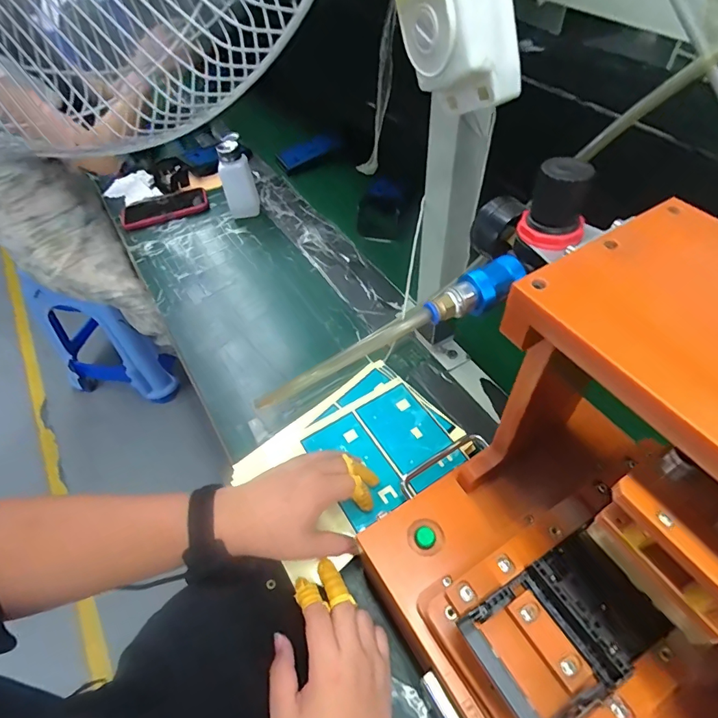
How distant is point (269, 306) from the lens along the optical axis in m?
0.69

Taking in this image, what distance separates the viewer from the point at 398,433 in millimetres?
521

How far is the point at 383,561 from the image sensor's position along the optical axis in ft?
1.21

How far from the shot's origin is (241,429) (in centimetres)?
57.8

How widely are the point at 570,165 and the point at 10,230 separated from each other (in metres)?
1.27

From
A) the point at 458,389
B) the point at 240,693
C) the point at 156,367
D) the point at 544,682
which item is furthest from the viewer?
the point at 156,367

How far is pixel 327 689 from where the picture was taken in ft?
1.16

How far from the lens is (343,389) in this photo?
561 millimetres

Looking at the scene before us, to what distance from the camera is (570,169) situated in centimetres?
23.4

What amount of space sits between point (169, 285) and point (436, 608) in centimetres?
66.4

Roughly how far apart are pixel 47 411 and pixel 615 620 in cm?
185.2

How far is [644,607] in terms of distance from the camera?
291 millimetres

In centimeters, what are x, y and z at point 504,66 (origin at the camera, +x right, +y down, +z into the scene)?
(10.2, -20.6, 31.5)

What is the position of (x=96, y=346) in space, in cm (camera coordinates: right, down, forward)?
(-85.4, -4.1, 145.9)

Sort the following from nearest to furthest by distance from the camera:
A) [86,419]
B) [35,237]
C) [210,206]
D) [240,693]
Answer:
[240,693], [210,206], [35,237], [86,419]

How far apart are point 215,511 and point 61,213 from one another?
0.96 meters

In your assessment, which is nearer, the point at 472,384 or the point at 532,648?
the point at 532,648

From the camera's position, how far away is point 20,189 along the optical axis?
39.62 inches

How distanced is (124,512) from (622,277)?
41.9 centimetres

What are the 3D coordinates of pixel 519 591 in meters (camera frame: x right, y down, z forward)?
(0.109, 0.158, 0.304)

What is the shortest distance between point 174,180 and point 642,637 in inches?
39.48

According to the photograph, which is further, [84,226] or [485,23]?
[84,226]

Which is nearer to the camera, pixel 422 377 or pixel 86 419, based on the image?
pixel 422 377
